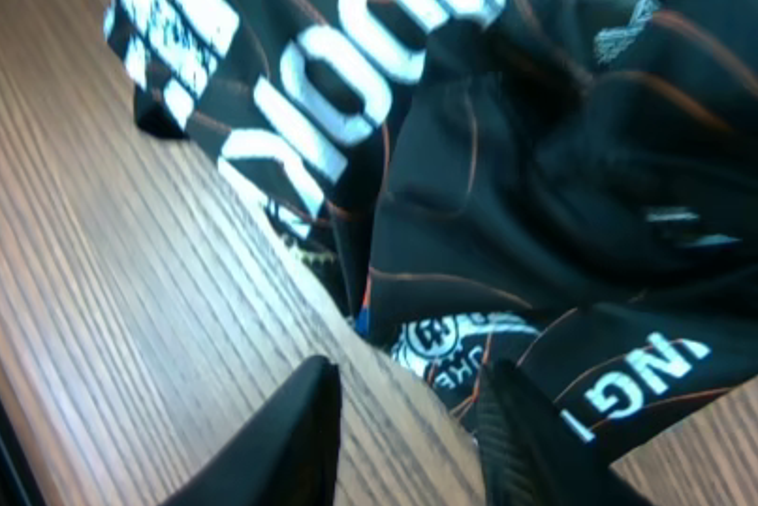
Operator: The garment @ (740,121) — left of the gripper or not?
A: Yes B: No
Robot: B
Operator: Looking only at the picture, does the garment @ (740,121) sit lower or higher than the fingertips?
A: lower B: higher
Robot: B
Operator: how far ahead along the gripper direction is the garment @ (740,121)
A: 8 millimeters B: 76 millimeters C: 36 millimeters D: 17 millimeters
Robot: C
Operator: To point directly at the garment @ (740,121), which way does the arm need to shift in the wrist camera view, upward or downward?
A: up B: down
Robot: A
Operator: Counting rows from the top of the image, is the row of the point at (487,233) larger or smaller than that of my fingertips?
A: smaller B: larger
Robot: A
